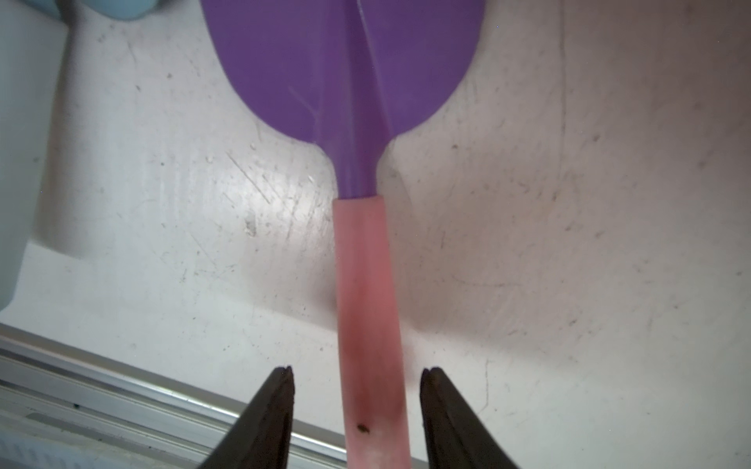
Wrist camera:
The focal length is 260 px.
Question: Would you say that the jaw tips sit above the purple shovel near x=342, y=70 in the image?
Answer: No.

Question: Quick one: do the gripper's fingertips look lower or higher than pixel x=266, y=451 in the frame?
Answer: The gripper's fingertips are higher in the frame.

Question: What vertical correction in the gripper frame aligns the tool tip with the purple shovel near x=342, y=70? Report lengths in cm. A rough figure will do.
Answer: Move 9 centimetres up.

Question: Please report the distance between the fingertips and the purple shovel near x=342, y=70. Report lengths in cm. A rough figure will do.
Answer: Close to 10 centimetres.

